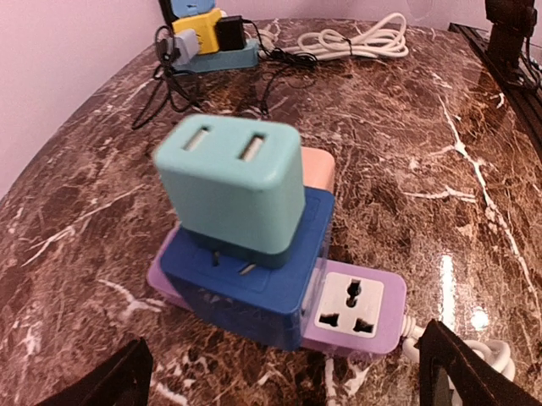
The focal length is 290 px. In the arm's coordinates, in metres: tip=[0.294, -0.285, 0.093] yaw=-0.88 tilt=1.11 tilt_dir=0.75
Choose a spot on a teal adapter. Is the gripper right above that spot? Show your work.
Teal adapter: at (230, 169)
Where the gripper would land: (287, 377)
Offset right in the image ≈ -0.002 m
Offset up in the image ≈ 0.035 m
Image right, in the arm's axes = (cos(yaw), sin(yaw)) = (cos(-0.88), sin(-0.88)) = (0.637, -0.771)
Image up, in the arm's axes = (-sin(yaw), cos(yaw)) = (0.771, 0.637)
Move = offset right × image right + offset up × image up = -0.002 × (0.637, -0.771) + 0.035 × (0.771, 0.637) = (0.026, 0.024) m
New position = tip + move = (0.294, -0.285) + (0.026, 0.024) = (0.320, -0.261) m
Length of the move = √(0.026² + 0.024²) = 0.035 m
Lined up (within 0.02 m)? 0.035 ≥ 0.02, so no
